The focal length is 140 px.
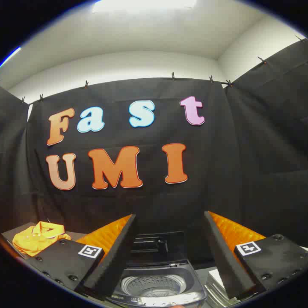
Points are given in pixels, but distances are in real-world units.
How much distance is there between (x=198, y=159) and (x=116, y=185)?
2.039 ft

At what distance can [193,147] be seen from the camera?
3.243 feet

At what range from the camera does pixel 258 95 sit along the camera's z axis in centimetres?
76.1

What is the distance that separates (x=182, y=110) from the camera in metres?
1.030

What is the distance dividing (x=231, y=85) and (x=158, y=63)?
91.9 cm

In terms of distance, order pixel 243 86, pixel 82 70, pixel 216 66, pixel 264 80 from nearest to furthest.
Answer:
pixel 264 80
pixel 243 86
pixel 82 70
pixel 216 66

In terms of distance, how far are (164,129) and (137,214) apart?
734mm

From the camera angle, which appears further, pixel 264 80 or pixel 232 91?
pixel 232 91

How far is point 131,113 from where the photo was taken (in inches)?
39.53

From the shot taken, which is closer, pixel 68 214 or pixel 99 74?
pixel 68 214

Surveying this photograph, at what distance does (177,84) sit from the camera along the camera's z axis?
107.3 centimetres

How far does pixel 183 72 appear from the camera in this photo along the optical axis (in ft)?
4.418

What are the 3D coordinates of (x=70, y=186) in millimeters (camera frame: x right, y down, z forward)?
(-653, 280, 893)

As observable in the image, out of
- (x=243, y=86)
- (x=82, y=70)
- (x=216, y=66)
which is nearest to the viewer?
(x=243, y=86)

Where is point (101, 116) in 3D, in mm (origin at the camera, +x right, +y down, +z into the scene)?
(-415, -330, 994)

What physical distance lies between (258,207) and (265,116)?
813 mm

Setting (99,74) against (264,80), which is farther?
(99,74)

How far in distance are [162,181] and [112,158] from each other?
401 millimetres

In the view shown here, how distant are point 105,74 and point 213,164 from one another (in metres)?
1.488

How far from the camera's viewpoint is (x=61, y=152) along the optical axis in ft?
3.021

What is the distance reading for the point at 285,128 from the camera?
1.945 ft

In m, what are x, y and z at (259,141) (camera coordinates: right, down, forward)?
(0.782, -0.119, 0.800)

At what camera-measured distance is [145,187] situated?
933 millimetres
